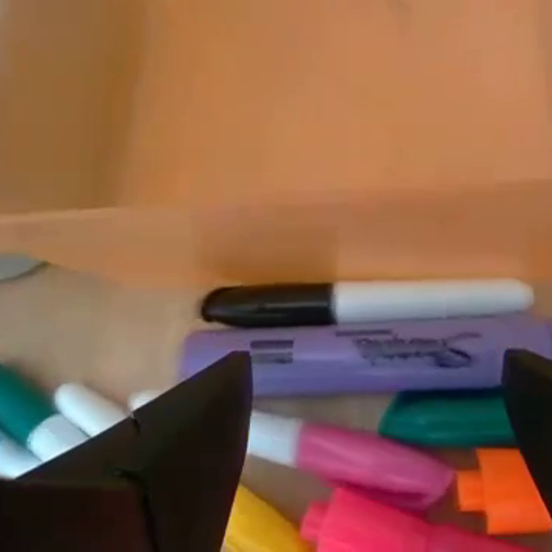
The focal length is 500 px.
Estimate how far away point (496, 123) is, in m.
0.146
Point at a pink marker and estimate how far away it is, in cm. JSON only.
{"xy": [347, 454], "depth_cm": 11.9}
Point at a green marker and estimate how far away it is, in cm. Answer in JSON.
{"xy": [11, 396], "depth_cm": 14.6}
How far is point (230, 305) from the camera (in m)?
0.139
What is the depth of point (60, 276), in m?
0.160
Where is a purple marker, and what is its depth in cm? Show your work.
Location: (433, 351)
Opposite edges: (429, 319), (430, 388)
Span in pixels = sqrt((430 - 429)**2 + (388 - 319)**2) = 69 px
Physical span ~ 1.7 cm
Depth = focal length * physical span / span in pixels = 500 * 1.7 / 69 = 12.3 cm
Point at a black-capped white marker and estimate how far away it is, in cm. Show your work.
Location: (362, 304)
Opposite edges: (201, 308), (532, 297)
Span in pixels = sqrt((532 - 201)**2 + (308 - 297)**2) = 331 px
Physical span ~ 8.9 cm
Depth = focal length * physical span / span in pixels = 500 * 8.9 / 331 = 13.4 cm
